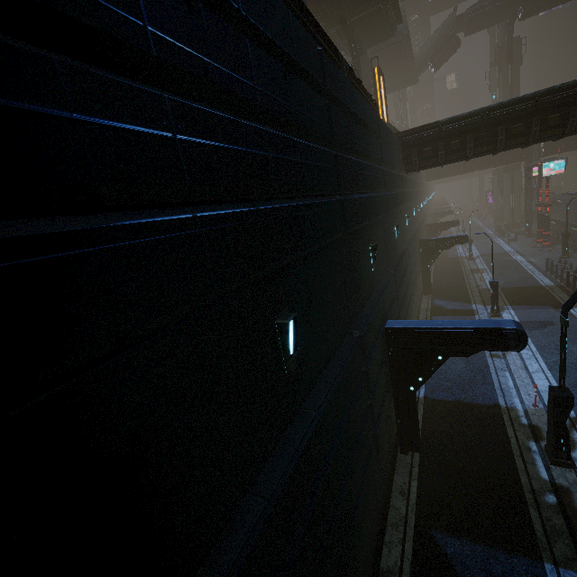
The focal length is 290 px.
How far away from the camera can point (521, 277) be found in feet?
83.2

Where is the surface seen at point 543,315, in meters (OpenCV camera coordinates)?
(16.00, 1.67, 18.12)

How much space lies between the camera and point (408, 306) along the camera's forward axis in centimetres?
1561

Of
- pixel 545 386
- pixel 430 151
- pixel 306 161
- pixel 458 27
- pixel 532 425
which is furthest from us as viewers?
pixel 458 27

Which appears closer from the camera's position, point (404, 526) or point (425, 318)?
point (404, 526)

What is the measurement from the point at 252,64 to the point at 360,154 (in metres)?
5.38

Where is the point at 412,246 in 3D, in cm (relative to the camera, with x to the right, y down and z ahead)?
(833, -282, 1939)

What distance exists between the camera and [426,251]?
959 inches

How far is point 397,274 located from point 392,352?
435 centimetres

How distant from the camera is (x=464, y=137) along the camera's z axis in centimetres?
1559

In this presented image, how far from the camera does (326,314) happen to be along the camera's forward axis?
218 inches

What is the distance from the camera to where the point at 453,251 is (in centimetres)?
4012

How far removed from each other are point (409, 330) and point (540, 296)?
1880cm

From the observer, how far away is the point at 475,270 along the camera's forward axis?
29.7 meters

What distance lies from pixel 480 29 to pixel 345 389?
192 feet

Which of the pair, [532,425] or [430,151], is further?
[430,151]

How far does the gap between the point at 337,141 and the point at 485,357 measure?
14.4 m

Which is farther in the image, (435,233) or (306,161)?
(435,233)

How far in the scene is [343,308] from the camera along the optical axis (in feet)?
21.1

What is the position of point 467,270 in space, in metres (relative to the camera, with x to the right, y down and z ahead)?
(18.77, -1.84, 30.27)

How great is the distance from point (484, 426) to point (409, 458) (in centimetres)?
326

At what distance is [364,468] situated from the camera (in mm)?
6598

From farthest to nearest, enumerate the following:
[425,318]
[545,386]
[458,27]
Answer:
[458,27], [425,318], [545,386]
